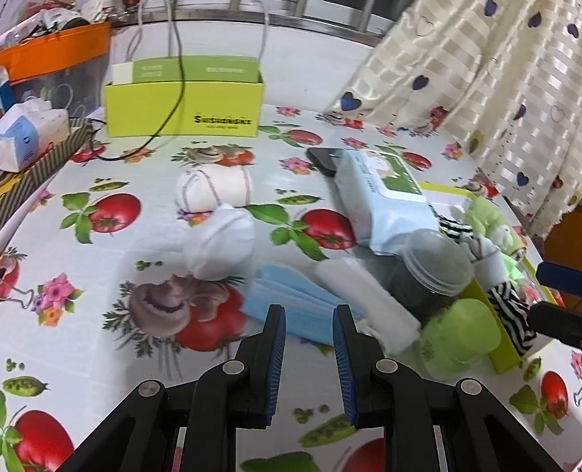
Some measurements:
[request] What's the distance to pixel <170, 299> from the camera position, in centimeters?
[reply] 21.3 centimeters
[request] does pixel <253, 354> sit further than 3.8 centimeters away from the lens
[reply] Yes
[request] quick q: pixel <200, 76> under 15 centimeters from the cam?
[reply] No
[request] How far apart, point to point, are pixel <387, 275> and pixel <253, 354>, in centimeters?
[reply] 22.1 centimeters
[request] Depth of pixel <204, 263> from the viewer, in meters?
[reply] 0.195 meters
